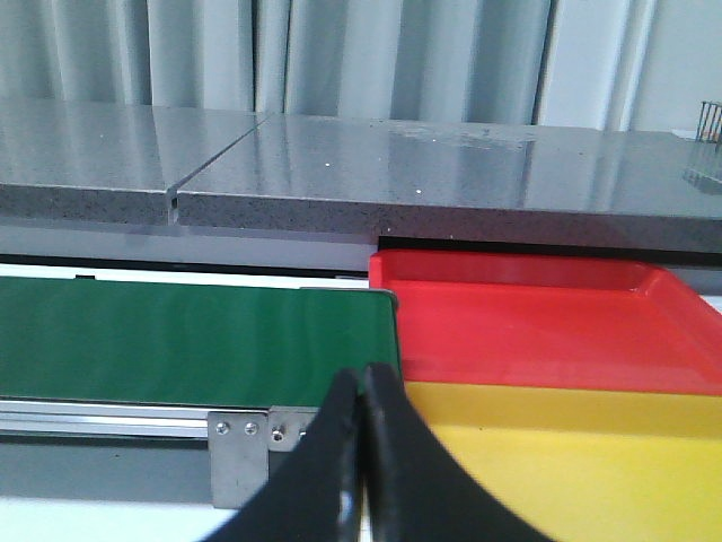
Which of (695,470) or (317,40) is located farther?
(317,40)

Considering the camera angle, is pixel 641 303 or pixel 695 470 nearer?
pixel 695 470

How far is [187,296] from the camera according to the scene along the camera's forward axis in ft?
1.398

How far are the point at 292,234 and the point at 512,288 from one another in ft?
0.823

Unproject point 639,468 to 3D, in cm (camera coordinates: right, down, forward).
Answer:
(18.4, 13.7, 36.7)

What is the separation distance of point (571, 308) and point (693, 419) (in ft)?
0.632

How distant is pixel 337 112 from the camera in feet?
4.120

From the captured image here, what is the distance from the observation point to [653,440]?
0.392 metres

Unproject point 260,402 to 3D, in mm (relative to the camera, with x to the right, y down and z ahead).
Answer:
(-55, 81, 311)

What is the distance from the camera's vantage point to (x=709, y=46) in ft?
3.700

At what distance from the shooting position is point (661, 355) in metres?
0.500

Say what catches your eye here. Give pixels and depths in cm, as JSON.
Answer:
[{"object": "yellow tray", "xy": [587, 473], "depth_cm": 36.1}, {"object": "red tray", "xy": [543, 323], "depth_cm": 54.6}]

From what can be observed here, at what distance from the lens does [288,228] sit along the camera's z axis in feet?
1.986

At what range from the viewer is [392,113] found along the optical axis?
121.9 cm

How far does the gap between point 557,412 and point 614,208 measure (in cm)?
29.3

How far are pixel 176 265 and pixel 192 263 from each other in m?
0.018

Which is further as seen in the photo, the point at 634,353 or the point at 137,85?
the point at 137,85

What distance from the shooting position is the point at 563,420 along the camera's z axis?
0.397 m
